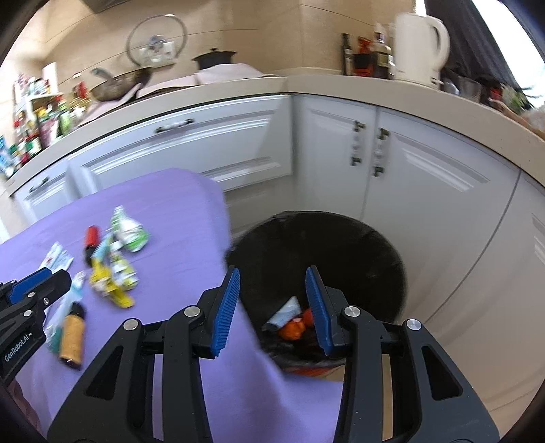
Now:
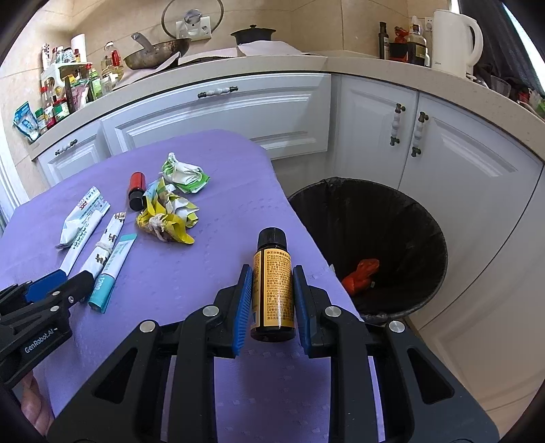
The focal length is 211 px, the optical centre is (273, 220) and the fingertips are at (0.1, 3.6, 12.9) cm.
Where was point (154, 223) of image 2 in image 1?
[100, 286]
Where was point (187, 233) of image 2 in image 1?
[128, 295]
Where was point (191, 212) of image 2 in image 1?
[128, 276]
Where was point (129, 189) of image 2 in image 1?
[85, 245]
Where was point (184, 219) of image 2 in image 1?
[121, 284]
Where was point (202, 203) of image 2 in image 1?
[144, 261]
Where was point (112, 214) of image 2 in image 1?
[73, 270]
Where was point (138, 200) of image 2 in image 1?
[91, 258]
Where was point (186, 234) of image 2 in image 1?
[127, 297]
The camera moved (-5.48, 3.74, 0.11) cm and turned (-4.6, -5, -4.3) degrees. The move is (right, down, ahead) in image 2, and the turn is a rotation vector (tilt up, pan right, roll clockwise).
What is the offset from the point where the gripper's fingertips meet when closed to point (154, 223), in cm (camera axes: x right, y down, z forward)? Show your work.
Match in image 1: (100, 286)
Lens distortion: too large to triangulate
Depth: about 16.0 cm
Right of the camera: about -10.2 cm
Down from the camera: about 0.2 cm
From the fingertips = (right, down, depth) - fingertips = (-10.2, 0.2, 16.0) - (0.1, 3.6, 12.9) = (-10.3, -3.4, 3.1) cm
Would closing now pinch that exact spot? no
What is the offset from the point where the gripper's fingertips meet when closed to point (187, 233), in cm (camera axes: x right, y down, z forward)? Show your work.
Match in image 1: (128, 295)
Lens distortion: too large to triangulate
Depth: about 17.8 cm
Right of the camera: about -7.7 cm
Down from the camera: about 1.2 cm
From the fingertips = (right, down, depth) - fingertips = (-7.7, 1.2, 17.8) - (0.1, 3.6, 12.9) = (-7.8, -2.4, 4.9) cm
Would closing now pinch that exact spot? no
